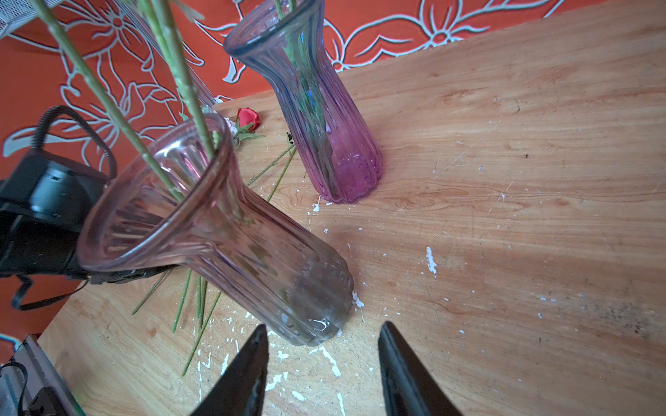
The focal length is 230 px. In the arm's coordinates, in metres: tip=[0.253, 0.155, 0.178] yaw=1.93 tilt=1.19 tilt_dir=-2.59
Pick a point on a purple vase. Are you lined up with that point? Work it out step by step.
Purple vase: pixel (276, 39)
Where the gripper would land if it went straight down: (403, 375)
Error right in the picture ≈ -0.020 m
Error up in the picture ≈ 0.184 m
Picture right, in the arm's axes = (cos(yaw), sin(yaw)) = (cos(1.93), sin(1.93)) = (-0.352, 0.936)
Picture up, in the arm's axes = (-sin(yaw), cos(yaw)) = (-0.936, -0.352)
Move = error right · picture right + error up · picture up = -0.020 · (-0.352, 0.936) + 0.184 · (-0.936, -0.352) = (-0.165, -0.083) m
Target = tip + move = (0.253, 0.155) + (-0.165, -0.083) = (0.088, 0.072) m
Length of the move = √((-0.165)² + (-0.083)²) = 0.185 m
Lined up (within 0.02 m)? 0.185 ≥ 0.02, so no
